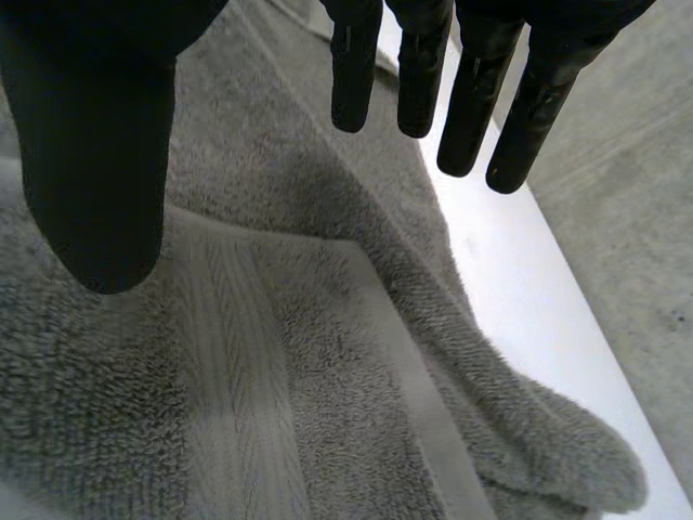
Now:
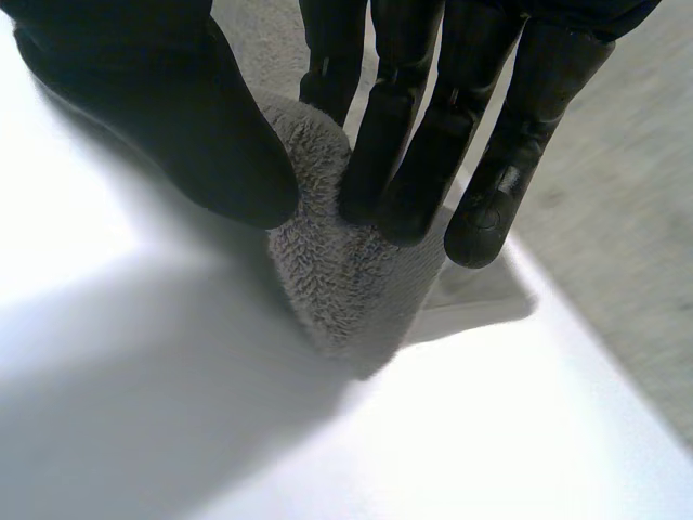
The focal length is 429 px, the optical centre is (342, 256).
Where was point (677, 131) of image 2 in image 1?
out of view
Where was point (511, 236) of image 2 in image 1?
[607, 352]
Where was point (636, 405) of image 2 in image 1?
out of view
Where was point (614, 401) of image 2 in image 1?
out of view
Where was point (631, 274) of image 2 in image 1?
out of view
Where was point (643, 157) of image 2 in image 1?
out of view
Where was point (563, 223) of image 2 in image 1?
[682, 357]
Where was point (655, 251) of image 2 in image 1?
out of view
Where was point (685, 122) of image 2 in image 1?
out of view
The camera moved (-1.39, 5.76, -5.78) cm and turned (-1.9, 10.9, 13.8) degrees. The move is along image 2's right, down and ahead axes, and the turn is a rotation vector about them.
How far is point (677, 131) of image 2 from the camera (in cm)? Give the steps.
Same point in image 1: out of view, so can't triangulate
Estimated depth ≈ 49.7 cm
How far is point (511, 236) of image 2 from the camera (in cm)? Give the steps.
Same point in image 1: (607, 352)
Lens distortion: small
Without the rotation = (607, 352) rotated by (1.9, -10.9, -13.8) degrees = (516, 279)
Disparity in y = 279 - 236 = 43 px
Pixels from centre = 279 - 256 = 23 px
Depth = (focal length · move down - pixels from centre · move ahead) / disparity = (429 · 5.76 - 23 · (-5.78)) / 43 = (2471.04 - (-132.94)) / 43 = 2603.98 / 43 = 60.6 cm
